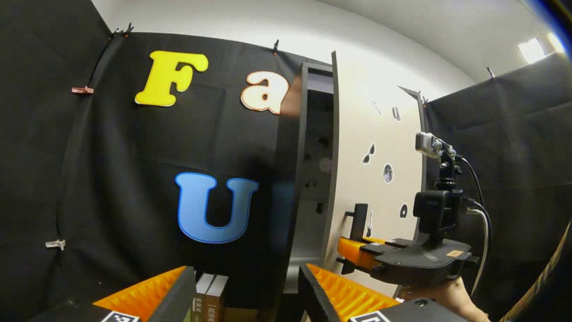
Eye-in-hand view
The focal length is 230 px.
Q: From where this photo was taken, how far away is the point at (174,62) in cm? No need to be exact. Return JSON.
A: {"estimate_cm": 85}
Q: Where in the image do you see the cabinet, and how far from the camera (in cm)? Return JSON.
A: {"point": [309, 200], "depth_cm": 81}
Q: How far back from the lens is the point at (228,128) in cm? No need to be exact. Return JSON.
A: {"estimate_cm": 92}
